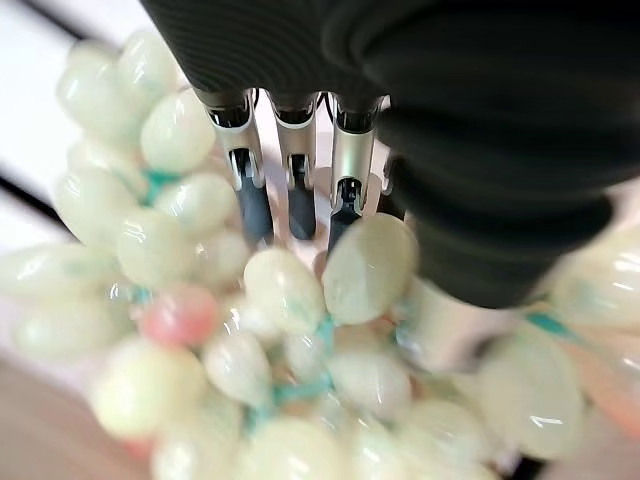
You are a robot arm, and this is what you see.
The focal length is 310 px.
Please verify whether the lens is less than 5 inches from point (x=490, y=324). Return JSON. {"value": true}
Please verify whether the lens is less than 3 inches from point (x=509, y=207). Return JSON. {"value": true}
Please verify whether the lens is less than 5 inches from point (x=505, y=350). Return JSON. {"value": true}
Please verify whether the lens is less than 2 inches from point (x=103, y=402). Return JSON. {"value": false}
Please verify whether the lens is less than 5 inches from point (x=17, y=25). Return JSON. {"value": false}
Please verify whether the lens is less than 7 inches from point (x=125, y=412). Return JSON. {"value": true}
